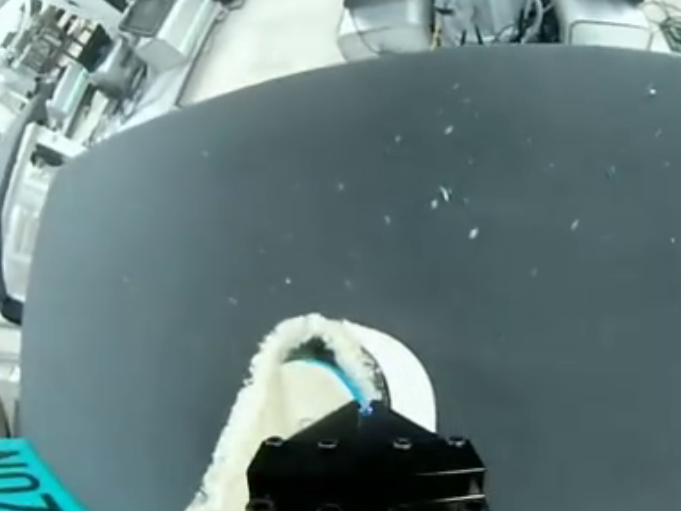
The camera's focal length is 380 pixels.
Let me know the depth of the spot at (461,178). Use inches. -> 7.0 inches, roughly.
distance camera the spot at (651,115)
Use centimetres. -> Somewhere near 14.0 centimetres.
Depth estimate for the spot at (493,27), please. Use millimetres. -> 825 millimetres or so.
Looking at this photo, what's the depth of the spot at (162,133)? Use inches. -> About 12.1 inches from the camera.
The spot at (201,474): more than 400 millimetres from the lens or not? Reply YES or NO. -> NO
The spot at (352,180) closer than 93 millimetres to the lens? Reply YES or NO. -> NO
